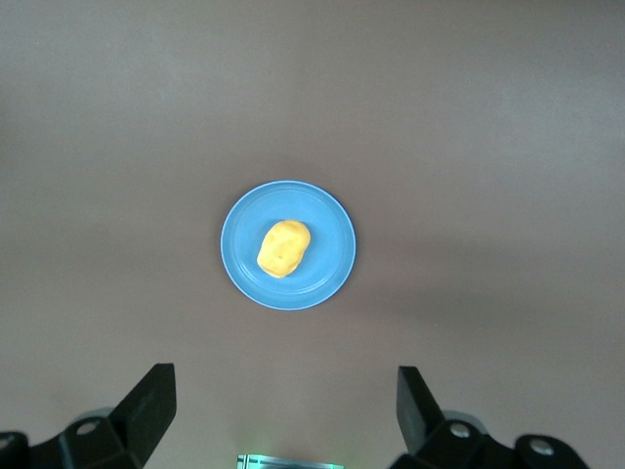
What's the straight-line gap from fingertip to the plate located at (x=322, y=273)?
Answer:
Roughly 0.421 m.
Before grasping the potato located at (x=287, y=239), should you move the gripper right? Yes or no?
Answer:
no
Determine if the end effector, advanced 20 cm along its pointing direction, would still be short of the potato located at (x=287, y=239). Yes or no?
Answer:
yes
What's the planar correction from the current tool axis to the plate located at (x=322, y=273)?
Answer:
Right 0.027 m and down 0.046 m.
